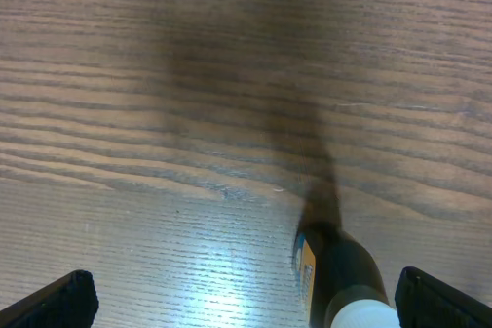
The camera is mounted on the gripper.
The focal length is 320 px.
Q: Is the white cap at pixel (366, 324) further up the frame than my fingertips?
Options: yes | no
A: no
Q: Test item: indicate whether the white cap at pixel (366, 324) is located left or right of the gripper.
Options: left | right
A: right
